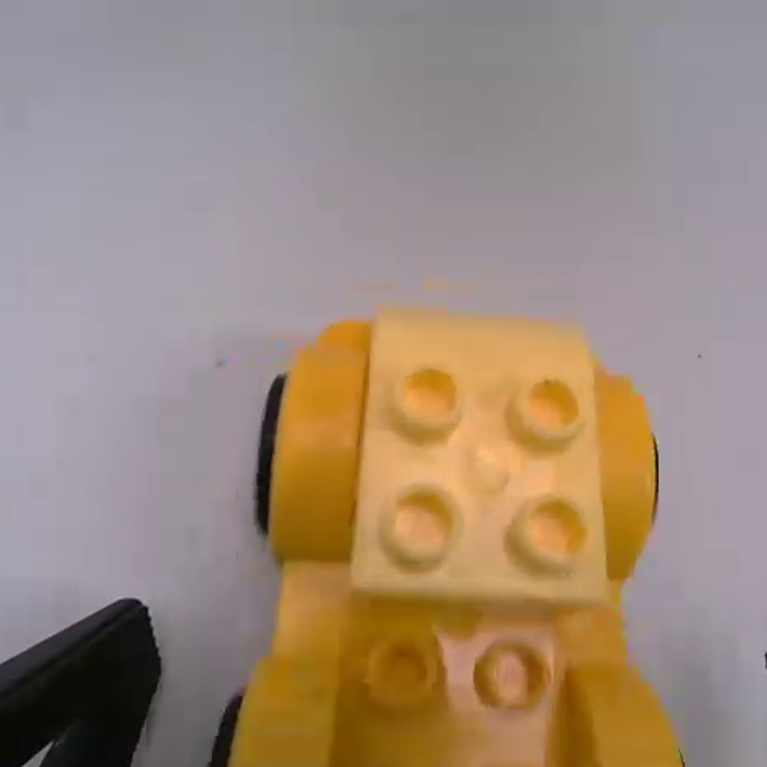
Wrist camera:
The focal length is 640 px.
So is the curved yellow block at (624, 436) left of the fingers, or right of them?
right
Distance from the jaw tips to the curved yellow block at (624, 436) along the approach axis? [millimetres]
about 10 millimetres
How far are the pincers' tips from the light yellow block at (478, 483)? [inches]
about 1.1 inches
